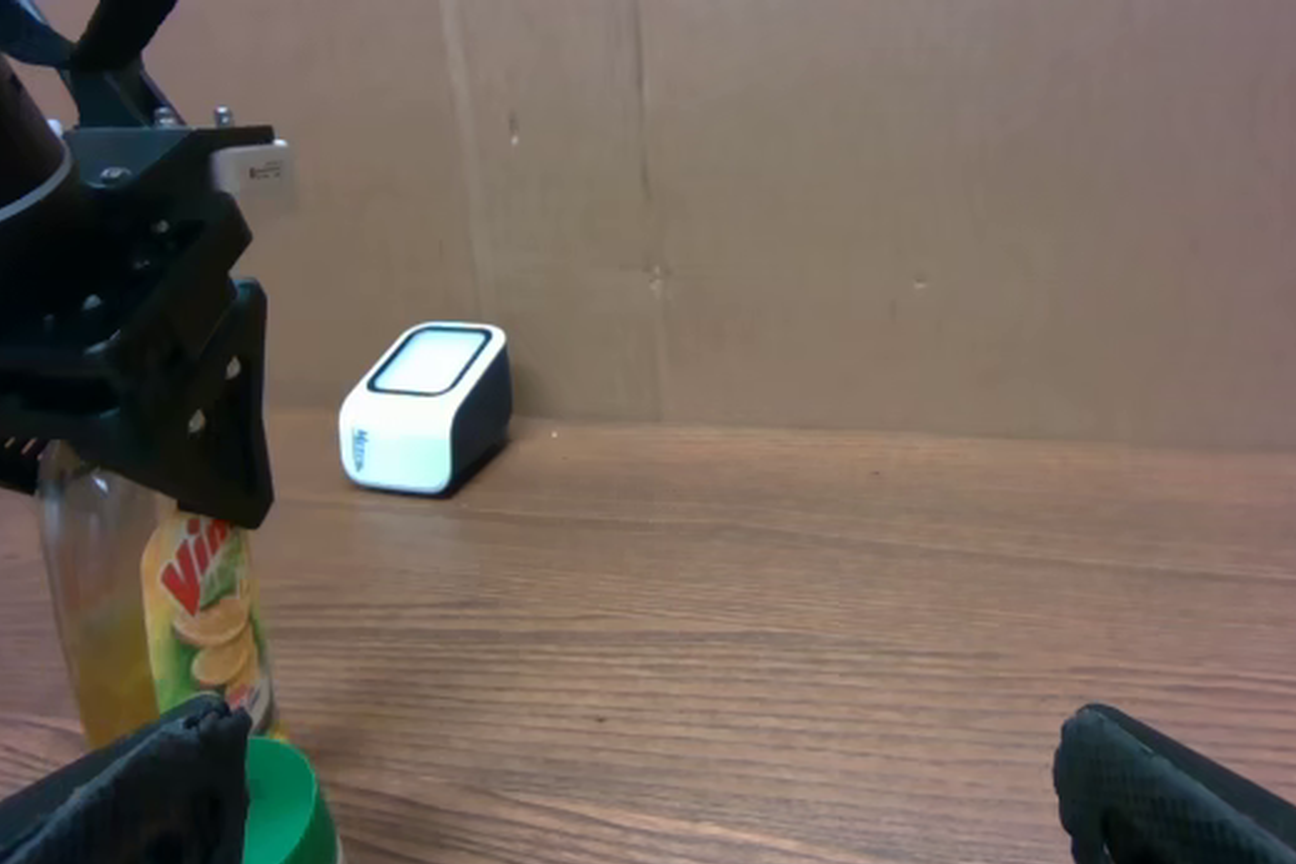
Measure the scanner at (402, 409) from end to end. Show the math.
Physical size ≈ 12.3 cm
Opposite edges: (340, 409), (513, 409)
Size in pixels = 513 - 340 = 173 px
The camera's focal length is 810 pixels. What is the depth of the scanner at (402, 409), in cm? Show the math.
Depth = focal length * physical size / size in pixels = 810 * 12.3 / 173 = 57.6 cm
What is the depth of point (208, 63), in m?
0.634
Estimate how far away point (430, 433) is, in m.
0.538
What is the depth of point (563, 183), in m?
0.605
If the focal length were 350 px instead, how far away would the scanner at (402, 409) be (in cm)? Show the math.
Depth = focal length * physical size / size in pixels = 350 * 12.3 / 173 = 24.9 cm
